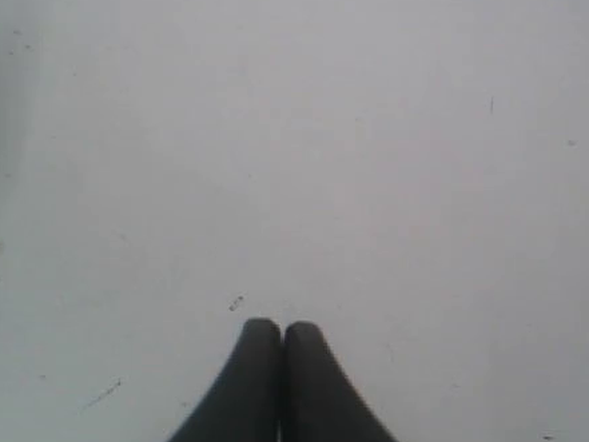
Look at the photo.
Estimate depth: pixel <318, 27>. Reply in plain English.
From the viewpoint of this photo, pixel <318, 27> is 364 mm away.
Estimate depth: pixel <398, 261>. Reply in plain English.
From the viewpoint of this photo, pixel <398, 261> is 315 mm away.
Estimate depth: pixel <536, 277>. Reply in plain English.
From the viewpoint of this photo, pixel <536, 277> is 318 mm away.
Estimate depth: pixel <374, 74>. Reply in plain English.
From the viewpoint of this photo, pixel <374, 74> is 355 mm away.
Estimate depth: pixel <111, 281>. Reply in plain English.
From the viewpoint of this photo, pixel <111, 281> is 300 mm away.
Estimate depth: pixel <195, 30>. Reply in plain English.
From the viewpoint of this photo, pixel <195, 30> is 357 mm away.
